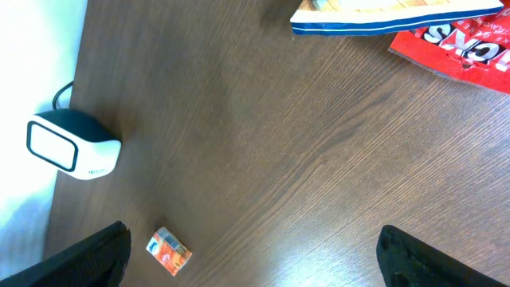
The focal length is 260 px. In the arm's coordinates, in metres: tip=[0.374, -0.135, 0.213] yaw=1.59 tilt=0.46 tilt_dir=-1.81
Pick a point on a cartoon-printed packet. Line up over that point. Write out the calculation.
Cartoon-printed packet: at (324, 17)
Where the gripper would land: (340, 118)
Offset right in the image ≈ -0.009 m
Offset up in the image ≈ 0.093 m
Image right, in the arm's axes = (cos(yaw), sin(yaw)) = (cos(1.59), sin(1.59)) = (-0.019, 1.000)
Image up, in the arm's axes = (-sin(yaw), cos(yaw)) = (-1.000, -0.019)
Move = offset right × image right + offset up × image up = -0.009 × (-0.019, 1.000) + 0.093 × (-1.000, -0.019) = (-0.093, -0.011) m
Goal = tip + move = (0.374, -0.135) + (-0.093, -0.011) = (0.281, -0.146) m
Length of the move = √((-0.093)² + (-0.011)²) = 0.094 m
Already lined up (within 0.02 m)? 0.094 ≥ 0.02, so no
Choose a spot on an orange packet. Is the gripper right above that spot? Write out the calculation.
Orange packet: at (167, 249)
Where the gripper would land: (340, 118)
Offset right in the image ≈ -0.270 m
Offset up in the image ≈ -0.266 m
Image right, in the arm's axes = (cos(yaw), sin(yaw)) = (cos(1.59), sin(1.59)) = (-0.019, 1.000)
Image up, in the arm's axes = (-sin(yaw), cos(yaw)) = (-1.000, -0.019)
Move = offset right × image right + offset up × image up = -0.270 × (-0.019, 1.000) + (-0.266) × (-1.000, -0.019) = (0.271, -0.265) m
Goal = tip + move = (0.374, -0.135) + (0.271, -0.265) = (0.645, -0.400) m
Length of the move = √(0.271² + (-0.265)²) = 0.379 m
Lined up (within 0.02 m)? 0.379 ≥ 0.02, so no
